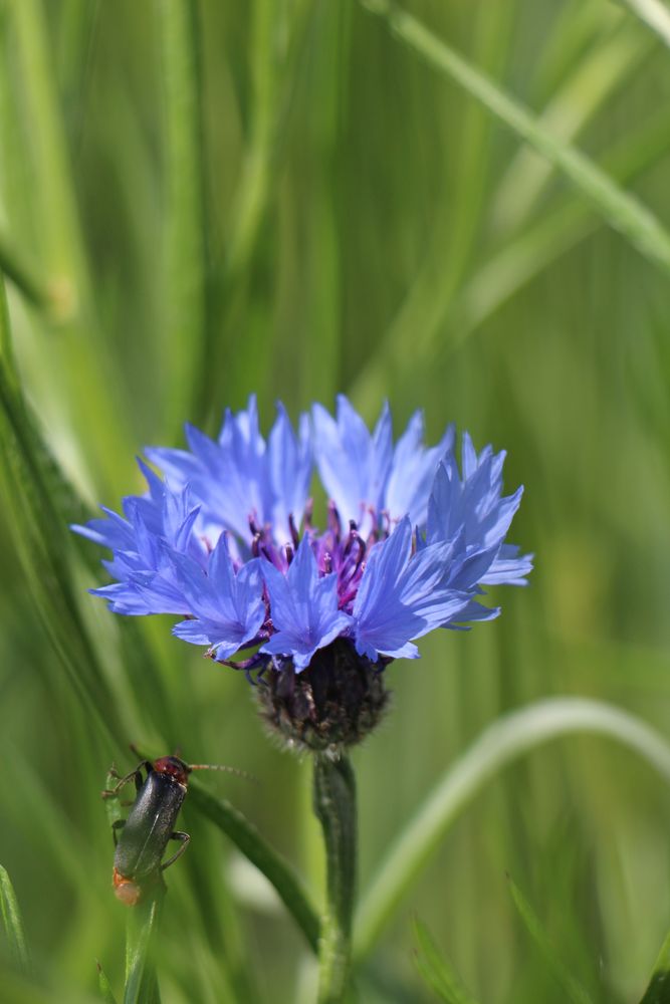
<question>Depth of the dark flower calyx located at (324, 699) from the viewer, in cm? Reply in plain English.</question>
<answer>The range from the camera to the dark flower calyx located at (324, 699) is 15 centimeters.</answer>
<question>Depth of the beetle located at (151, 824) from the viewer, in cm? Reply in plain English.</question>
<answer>The range from the camera to the beetle located at (151, 824) is 15 centimeters.</answer>
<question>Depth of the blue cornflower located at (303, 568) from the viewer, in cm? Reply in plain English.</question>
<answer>The range from the camera to the blue cornflower located at (303, 568) is 15 centimeters.</answer>
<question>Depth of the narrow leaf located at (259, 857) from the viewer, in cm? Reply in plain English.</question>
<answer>The range from the camera to the narrow leaf located at (259, 857) is 15 centimeters.</answer>
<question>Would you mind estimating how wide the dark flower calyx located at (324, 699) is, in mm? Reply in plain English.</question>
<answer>The width across the dark flower calyx located at (324, 699) works out to 11 millimeters.</answer>
